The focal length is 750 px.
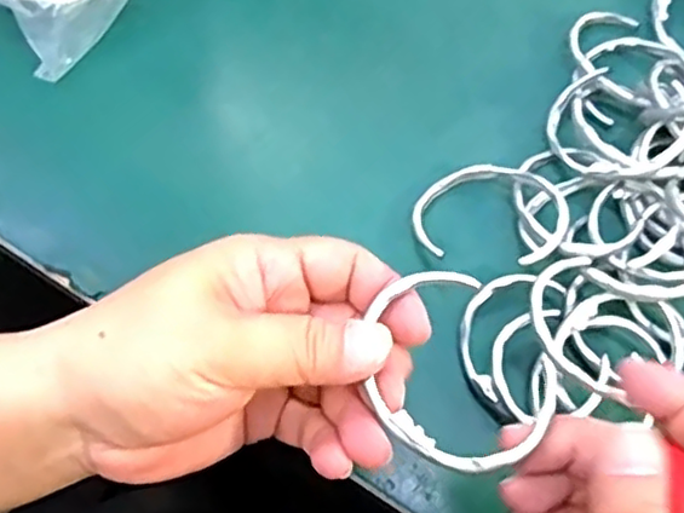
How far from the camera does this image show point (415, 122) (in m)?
0.375

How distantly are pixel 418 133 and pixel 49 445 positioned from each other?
220 mm

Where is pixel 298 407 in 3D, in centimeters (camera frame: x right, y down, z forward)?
(-1.5, 5.3, 26.5)

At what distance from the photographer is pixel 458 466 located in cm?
22.9

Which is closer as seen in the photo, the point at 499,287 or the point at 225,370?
the point at 225,370

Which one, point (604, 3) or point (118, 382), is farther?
point (604, 3)

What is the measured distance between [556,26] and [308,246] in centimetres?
22.9

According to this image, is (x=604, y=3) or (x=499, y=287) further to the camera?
(x=604, y=3)

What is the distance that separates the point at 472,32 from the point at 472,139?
73mm

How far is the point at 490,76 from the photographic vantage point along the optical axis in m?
0.386

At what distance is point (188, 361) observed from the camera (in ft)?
0.724

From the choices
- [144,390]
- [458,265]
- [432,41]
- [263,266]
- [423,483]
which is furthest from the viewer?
[432,41]

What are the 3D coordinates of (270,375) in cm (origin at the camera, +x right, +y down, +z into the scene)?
(-2.1, 3.6, 22.9)

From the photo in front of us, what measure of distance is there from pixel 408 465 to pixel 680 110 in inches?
7.55

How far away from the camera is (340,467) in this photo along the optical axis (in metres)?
0.238

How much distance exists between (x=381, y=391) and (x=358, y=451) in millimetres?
20

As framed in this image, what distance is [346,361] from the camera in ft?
0.760

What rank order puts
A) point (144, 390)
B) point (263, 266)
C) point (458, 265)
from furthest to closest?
point (458, 265)
point (263, 266)
point (144, 390)

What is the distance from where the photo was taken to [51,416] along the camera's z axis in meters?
0.231

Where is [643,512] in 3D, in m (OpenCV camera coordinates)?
(0.082, 0.070, 0.202)

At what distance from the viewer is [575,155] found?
1.187 ft

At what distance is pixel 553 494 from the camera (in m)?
0.241
